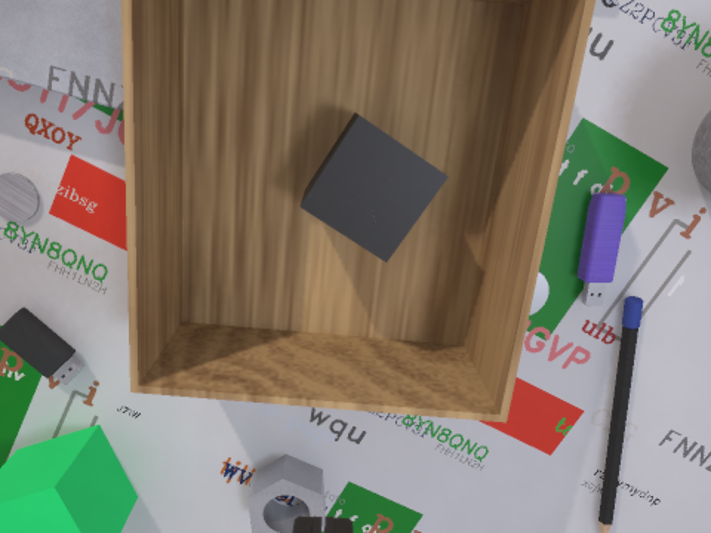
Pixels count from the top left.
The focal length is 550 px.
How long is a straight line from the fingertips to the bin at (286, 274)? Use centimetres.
approx 15.3 centimetres
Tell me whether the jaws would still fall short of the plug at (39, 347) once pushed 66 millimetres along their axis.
yep
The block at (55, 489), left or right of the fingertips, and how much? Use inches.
Roughly 4.8 inches left for the block at (55, 489).
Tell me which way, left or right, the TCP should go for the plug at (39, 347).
For the plug at (39, 347), it's left.
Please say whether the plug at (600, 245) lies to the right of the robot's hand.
yep
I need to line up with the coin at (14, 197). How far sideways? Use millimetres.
Just about 147 millimetres left.
